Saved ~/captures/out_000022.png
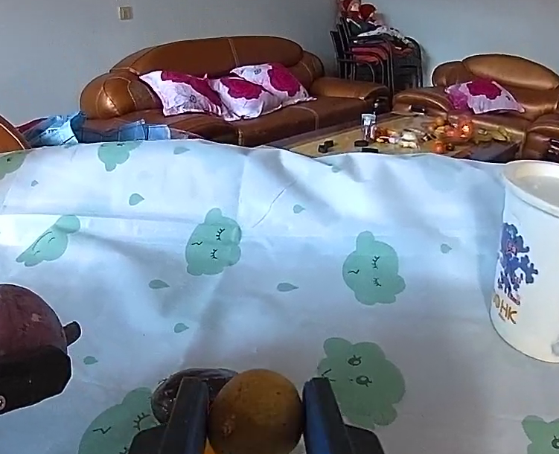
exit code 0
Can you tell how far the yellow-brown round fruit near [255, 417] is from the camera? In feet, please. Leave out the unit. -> 0.3
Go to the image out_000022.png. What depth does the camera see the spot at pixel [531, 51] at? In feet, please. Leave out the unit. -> 10.9
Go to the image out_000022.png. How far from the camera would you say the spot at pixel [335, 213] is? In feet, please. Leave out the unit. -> 1.1
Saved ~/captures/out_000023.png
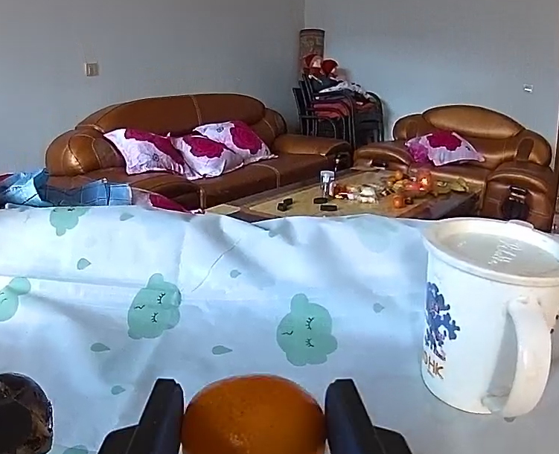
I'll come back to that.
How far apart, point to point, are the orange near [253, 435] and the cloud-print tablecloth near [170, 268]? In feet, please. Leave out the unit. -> 0.9
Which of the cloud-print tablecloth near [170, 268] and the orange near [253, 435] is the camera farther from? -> cloud-print tablecloth
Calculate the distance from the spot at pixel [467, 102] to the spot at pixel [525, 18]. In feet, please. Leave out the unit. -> 3.3
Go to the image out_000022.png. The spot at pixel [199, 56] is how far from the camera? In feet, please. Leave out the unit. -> 9.4
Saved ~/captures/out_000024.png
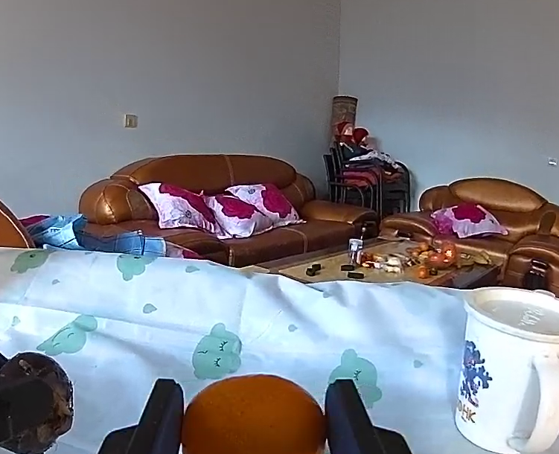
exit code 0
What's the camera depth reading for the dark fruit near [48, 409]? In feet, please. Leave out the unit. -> 0.4
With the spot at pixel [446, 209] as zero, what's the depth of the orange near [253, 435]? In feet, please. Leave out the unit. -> -11.0
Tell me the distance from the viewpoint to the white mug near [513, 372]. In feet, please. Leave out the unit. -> 0.8
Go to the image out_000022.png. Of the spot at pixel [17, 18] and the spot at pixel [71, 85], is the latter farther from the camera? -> Yes
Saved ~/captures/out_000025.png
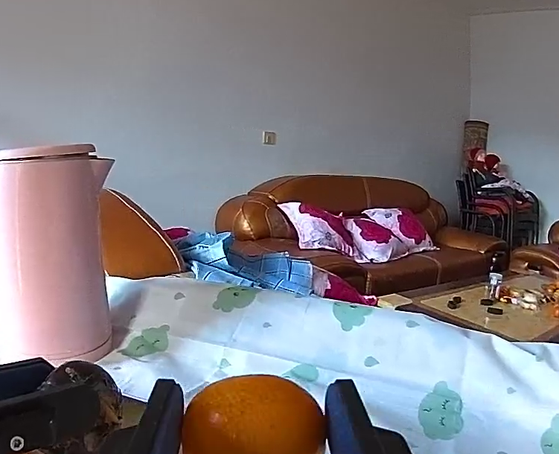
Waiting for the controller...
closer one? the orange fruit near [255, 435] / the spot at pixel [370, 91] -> orange fruit near [255, 435]
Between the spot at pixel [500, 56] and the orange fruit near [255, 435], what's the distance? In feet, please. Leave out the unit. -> 16.4
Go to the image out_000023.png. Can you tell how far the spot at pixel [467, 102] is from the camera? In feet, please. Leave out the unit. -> 12.4
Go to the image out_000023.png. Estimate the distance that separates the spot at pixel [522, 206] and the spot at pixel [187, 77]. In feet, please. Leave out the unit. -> 8.6
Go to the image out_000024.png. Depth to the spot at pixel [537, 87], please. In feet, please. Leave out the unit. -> 11.6
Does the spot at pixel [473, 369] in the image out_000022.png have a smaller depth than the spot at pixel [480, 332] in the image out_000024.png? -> Yes
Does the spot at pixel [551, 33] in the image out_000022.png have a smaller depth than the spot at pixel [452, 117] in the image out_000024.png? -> Yes
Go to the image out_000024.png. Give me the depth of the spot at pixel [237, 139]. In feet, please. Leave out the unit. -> 12.3
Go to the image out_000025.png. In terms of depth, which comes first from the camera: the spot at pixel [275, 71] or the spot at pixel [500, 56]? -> spot at pixel [275, 71]
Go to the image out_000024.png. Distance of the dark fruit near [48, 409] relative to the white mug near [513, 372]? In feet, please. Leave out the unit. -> 0.8
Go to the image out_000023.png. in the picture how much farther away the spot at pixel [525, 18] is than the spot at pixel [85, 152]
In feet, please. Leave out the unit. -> 3.0
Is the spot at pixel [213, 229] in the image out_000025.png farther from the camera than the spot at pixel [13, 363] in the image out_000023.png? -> Yes
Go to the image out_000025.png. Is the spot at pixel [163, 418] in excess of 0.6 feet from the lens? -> No
